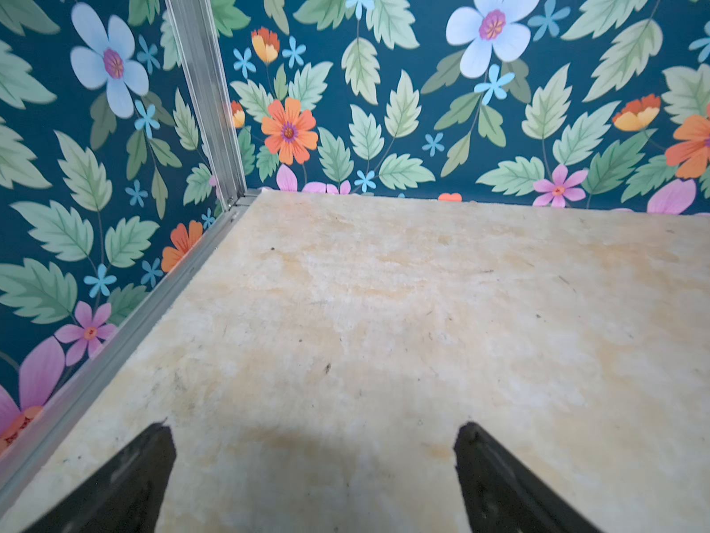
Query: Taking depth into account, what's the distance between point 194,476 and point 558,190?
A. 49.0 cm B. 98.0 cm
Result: A
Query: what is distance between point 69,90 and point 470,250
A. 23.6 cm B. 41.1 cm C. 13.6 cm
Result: B
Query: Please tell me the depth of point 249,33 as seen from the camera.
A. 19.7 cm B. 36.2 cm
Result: B
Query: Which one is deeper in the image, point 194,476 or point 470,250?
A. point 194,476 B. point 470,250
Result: B
